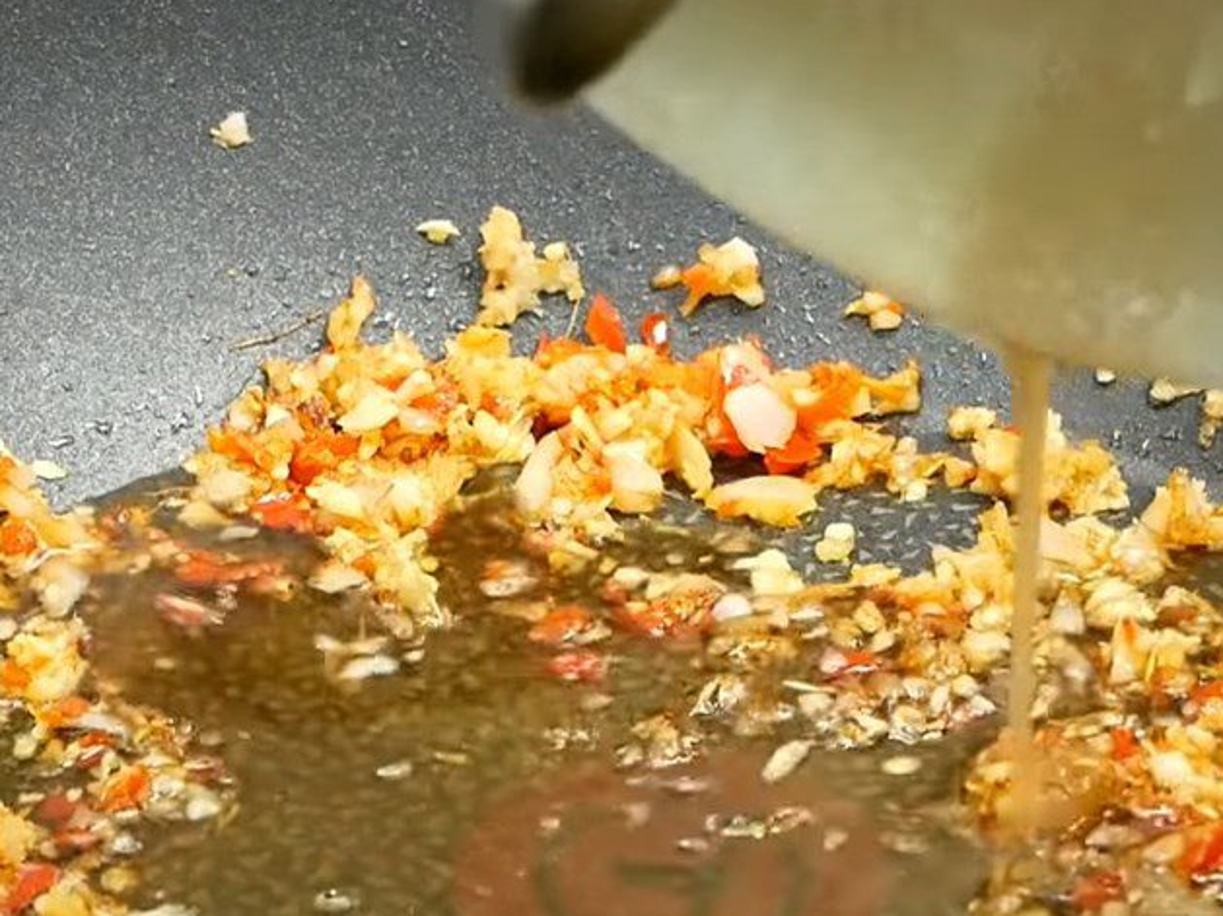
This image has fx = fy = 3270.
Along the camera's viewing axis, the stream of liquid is 39.4 centimeters out.
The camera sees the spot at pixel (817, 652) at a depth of 43.2 centimeters.
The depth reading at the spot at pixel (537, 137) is 49.5 centimeters.
